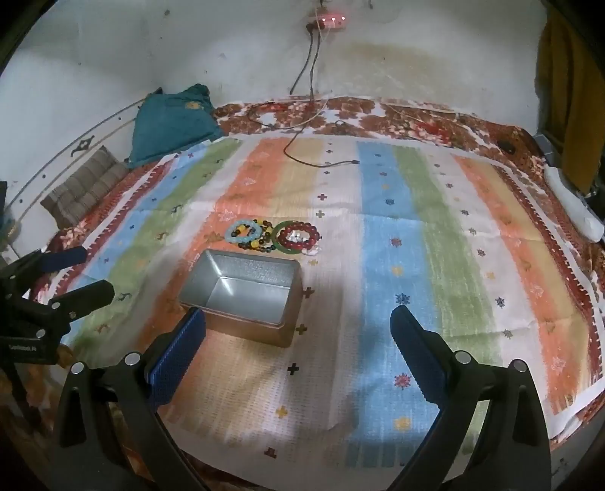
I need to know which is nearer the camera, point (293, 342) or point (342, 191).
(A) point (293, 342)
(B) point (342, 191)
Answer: A
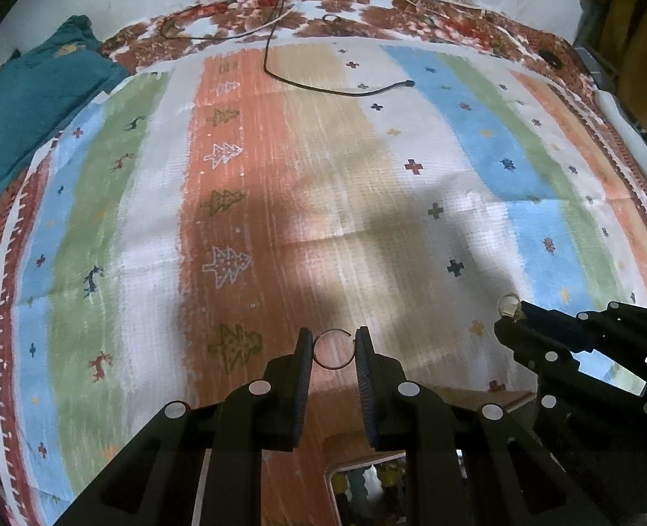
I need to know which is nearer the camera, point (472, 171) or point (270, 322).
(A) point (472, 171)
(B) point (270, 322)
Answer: B
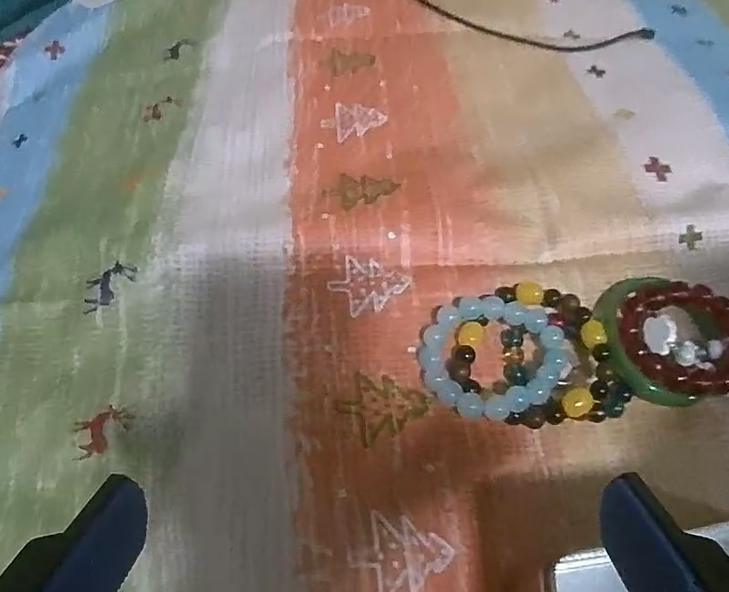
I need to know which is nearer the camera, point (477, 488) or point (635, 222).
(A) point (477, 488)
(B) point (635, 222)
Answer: A
